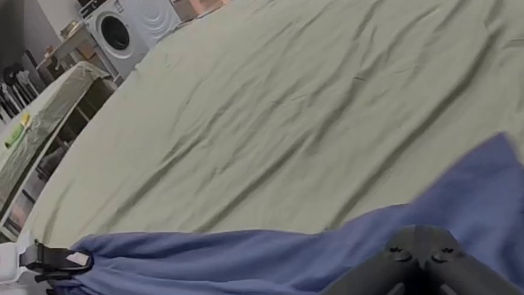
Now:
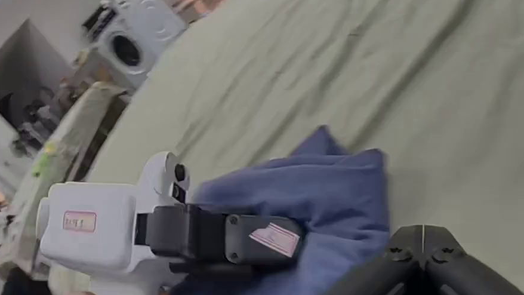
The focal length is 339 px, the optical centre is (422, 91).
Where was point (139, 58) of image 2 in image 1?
[127, 44]
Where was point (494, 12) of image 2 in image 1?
[502, 80]
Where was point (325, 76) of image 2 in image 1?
[328, 117]
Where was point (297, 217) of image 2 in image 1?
moved
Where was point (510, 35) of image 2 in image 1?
[515, 108]
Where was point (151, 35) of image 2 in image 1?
[143, 22]
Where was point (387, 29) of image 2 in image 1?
[394, 79]
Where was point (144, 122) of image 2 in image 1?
[131, 118]
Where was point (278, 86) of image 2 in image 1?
[277, 116]
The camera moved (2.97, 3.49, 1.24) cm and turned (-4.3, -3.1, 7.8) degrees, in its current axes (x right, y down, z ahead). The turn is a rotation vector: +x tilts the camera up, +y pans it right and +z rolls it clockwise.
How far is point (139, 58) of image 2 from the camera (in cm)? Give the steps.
Same point in image 1: (127, 44)
Lens distortion: too large to triangulate
Estimated depth ≈ 231.2 cm
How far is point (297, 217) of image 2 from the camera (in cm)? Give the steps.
Same point in image 1: it moved, so can't triangulate
Estimated depth ≈ 24.8 cm
